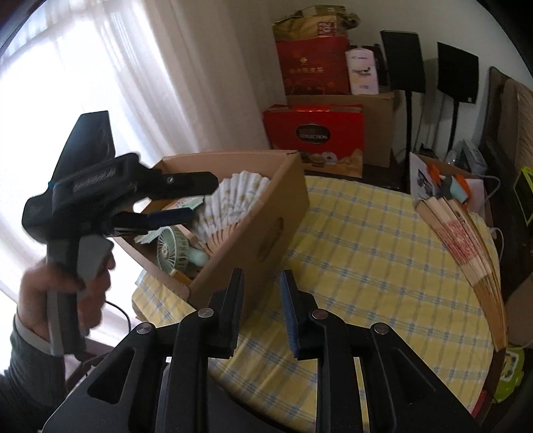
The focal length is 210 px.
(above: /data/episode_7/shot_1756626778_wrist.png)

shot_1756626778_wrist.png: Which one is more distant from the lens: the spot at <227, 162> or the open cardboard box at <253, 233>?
The spot at <227, 162>
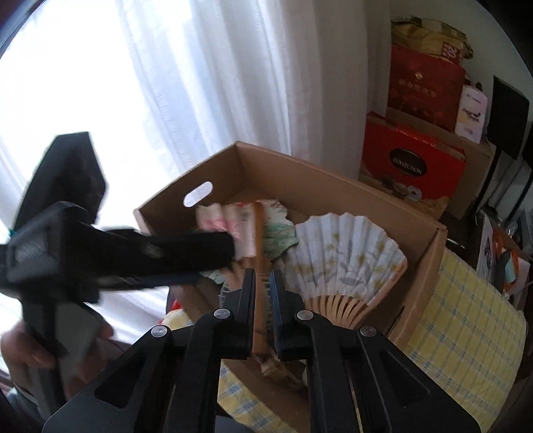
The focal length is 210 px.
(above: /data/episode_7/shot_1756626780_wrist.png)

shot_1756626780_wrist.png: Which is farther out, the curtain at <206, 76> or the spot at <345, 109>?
The spot at <345, 109>
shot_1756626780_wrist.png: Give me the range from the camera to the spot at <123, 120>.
23.9 cm
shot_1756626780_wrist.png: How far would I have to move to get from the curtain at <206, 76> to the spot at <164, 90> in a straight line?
7.0 cm
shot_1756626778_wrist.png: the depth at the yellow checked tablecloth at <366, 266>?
25.3 cm
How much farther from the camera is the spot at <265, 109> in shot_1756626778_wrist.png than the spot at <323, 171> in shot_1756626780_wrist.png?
38.3 cm
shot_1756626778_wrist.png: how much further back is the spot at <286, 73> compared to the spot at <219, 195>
19.7 cm
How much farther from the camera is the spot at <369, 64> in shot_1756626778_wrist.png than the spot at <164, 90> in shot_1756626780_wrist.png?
18.9 cm
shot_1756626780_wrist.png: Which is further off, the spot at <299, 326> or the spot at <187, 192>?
The spot at <187, 192>
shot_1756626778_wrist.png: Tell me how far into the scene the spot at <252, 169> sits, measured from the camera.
34.5 cm
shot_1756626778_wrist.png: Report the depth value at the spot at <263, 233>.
23.9 cm
